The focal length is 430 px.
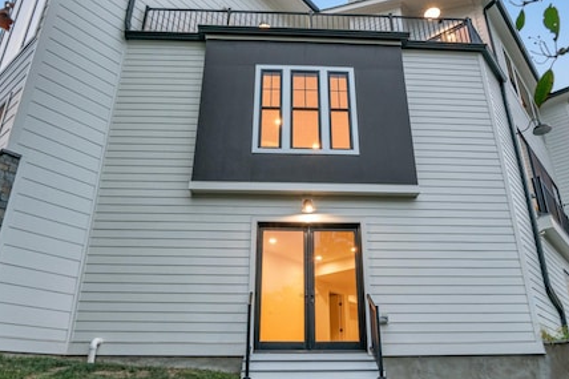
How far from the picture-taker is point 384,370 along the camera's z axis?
6279mm

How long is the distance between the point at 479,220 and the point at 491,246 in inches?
19.7

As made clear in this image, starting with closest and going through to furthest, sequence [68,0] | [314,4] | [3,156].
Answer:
1. [3,156]
2. [68,0]
3. [314,4]

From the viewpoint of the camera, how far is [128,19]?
8.61 metres

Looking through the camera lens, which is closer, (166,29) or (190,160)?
(190,160)

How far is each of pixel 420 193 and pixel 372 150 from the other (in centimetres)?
113

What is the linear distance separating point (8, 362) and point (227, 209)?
352 centimetres

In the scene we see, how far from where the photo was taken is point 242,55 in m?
8.37

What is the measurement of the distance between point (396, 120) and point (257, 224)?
317cm

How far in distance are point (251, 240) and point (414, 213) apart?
2.80 m

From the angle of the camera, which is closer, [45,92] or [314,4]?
[45,92]

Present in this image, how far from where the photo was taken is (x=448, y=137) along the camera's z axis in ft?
26.2

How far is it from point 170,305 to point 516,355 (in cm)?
536

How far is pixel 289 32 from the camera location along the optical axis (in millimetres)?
8498

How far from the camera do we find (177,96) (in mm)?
8161

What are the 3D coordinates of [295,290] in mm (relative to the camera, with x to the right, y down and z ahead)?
(196, 1635, 6950)

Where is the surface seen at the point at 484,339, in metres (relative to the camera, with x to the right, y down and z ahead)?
(3.11, 2.33, 6.46)

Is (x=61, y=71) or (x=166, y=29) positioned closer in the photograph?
(x=61, y=71)

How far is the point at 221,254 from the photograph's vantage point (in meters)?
7.02

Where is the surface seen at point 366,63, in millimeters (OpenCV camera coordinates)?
(1616, -2470, 8388)

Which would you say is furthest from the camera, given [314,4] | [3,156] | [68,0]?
[314,4]

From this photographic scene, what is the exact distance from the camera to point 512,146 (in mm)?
8648

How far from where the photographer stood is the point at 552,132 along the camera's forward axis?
1348 cm
